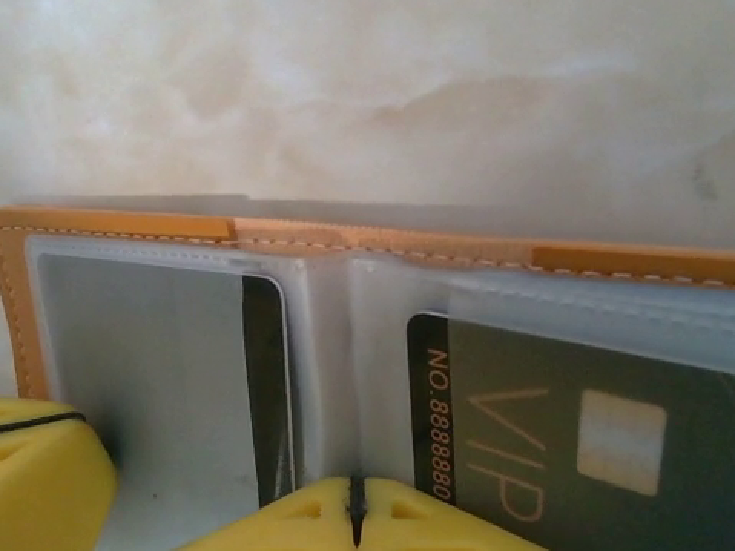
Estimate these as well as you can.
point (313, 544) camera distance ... 70 millimeters
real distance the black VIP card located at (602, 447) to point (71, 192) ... 94 millimeters
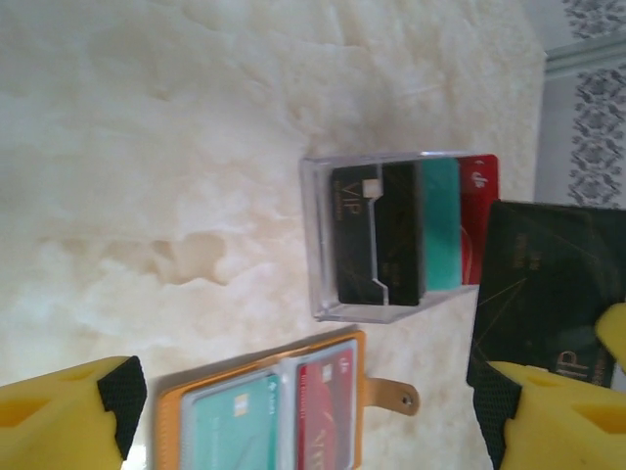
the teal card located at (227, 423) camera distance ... 194 millimeters
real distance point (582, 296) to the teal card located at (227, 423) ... 173 millimeters
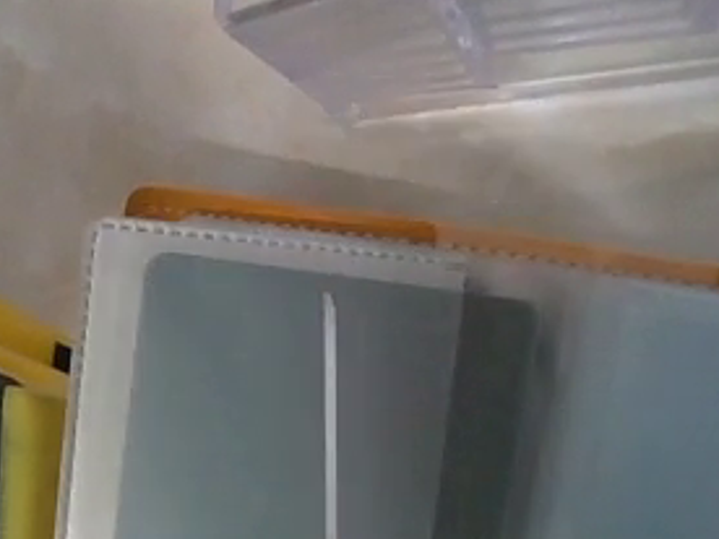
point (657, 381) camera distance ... 136 millimeters
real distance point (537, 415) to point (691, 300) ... 26 millimeters
